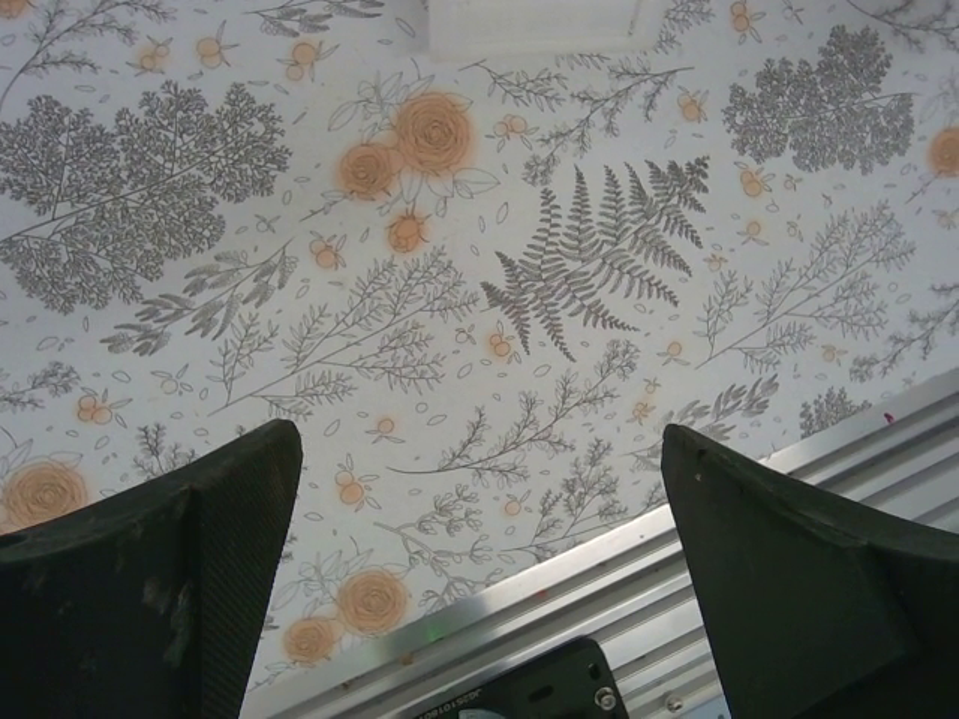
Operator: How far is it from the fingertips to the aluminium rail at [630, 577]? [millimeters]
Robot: 264
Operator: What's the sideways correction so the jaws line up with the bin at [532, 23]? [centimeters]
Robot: right 2.4
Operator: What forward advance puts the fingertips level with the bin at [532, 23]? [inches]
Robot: 8.8
